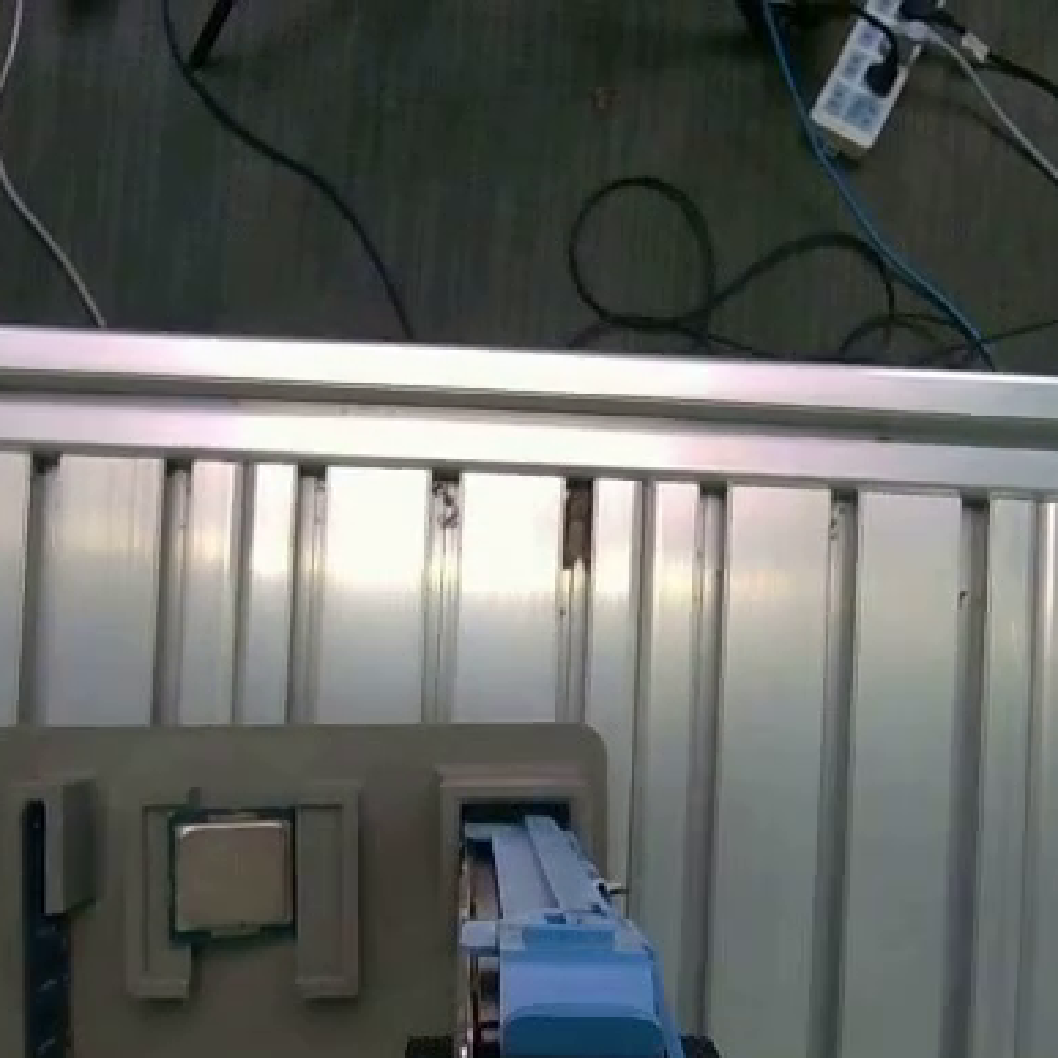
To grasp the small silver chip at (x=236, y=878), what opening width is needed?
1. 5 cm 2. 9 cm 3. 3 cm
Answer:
3. 3 cm
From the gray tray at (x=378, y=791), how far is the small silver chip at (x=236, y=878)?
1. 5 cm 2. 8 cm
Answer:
1. 5 cm
